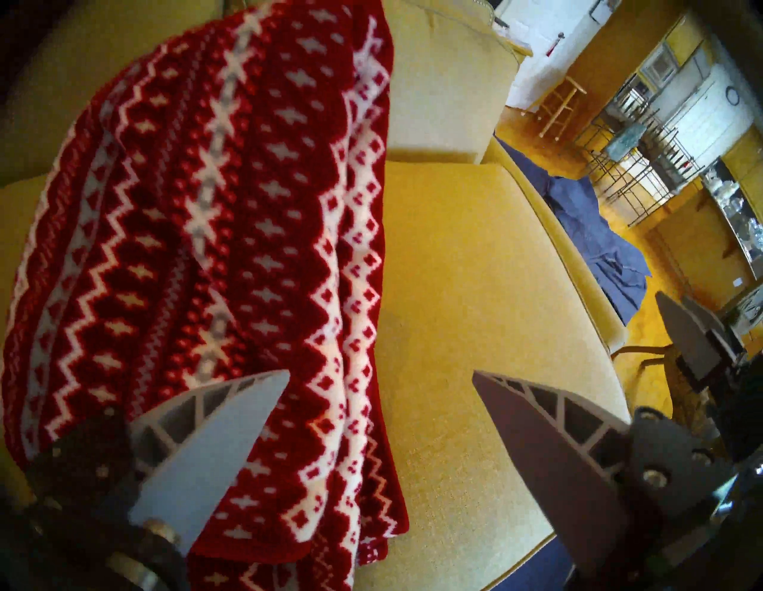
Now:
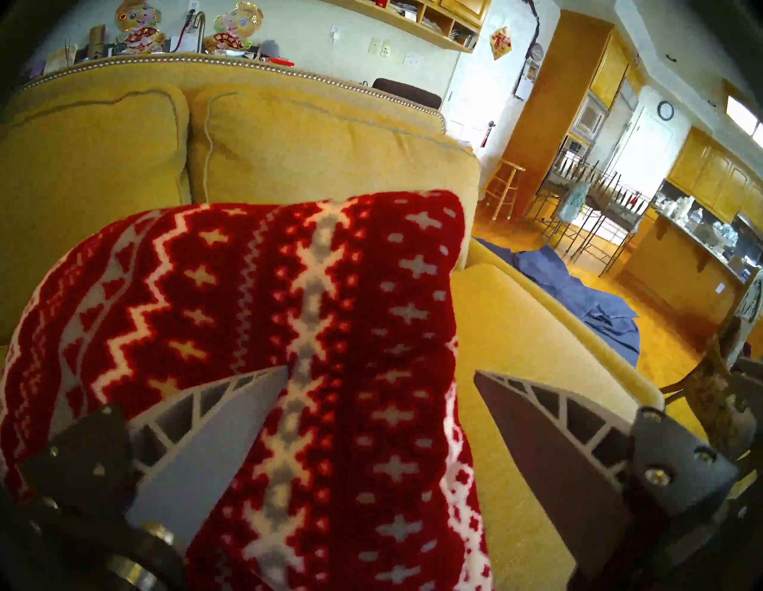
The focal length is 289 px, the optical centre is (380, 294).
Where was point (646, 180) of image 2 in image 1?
[701, 150]
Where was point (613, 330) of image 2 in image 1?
[621, 279]
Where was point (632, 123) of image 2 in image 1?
[701, 90]
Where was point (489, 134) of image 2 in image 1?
[557, 45]
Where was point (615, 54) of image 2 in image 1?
[694, 22]
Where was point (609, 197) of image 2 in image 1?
[662, 150]
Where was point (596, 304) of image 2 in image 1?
[614, 250]
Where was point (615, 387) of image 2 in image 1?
[574, 301]
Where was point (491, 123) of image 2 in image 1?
[561, 34]
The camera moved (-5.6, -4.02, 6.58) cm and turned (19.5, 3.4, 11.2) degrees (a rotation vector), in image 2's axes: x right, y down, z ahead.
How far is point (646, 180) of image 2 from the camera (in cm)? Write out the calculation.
Match in image 1: (701, 150)
Lens distortion: too large to triangulate
Depth by eye ≈ 350.8 cm
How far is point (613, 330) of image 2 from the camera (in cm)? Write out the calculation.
Match in image 1: (621, 279)
Lens distortion: too large to triangulate
Depth by eye ≈ 201.1 cm
